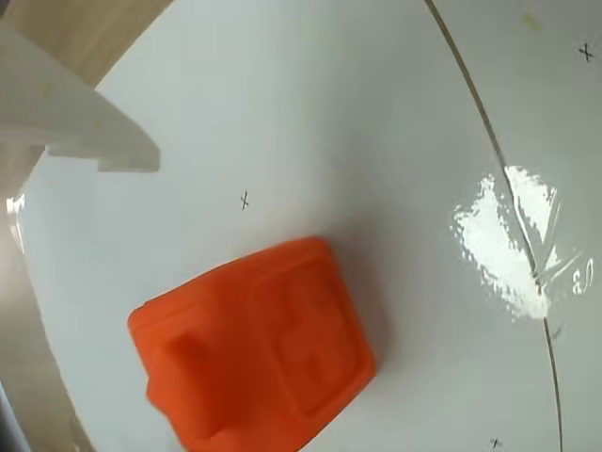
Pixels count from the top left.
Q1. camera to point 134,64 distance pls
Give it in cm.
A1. 15.3

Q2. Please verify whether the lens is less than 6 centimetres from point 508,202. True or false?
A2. False

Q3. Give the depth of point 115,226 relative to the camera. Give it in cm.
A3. 17.9

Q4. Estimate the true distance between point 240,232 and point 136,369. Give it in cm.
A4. 11.0

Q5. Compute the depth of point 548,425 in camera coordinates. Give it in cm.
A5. 8.8

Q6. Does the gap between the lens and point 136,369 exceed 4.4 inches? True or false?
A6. True

